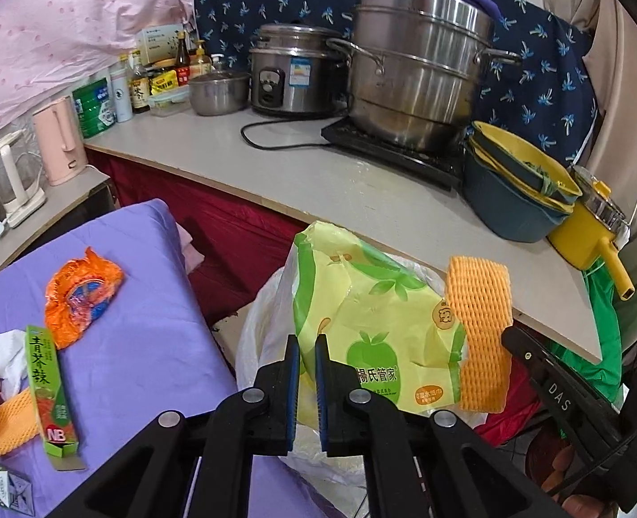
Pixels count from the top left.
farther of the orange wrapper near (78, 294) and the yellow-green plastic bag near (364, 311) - The orange wrapper.
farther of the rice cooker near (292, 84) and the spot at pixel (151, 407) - The rice cooker near (292, 84).
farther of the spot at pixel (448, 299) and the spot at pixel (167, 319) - The spot at pixel (167, 319).
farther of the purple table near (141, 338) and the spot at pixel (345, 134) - The spot at pixel (345, 134).
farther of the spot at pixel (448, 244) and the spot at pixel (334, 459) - The spot at pixel (448, 244).
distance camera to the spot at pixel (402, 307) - 0.159 metres.
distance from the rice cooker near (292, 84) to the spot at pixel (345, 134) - 0.228 metres.
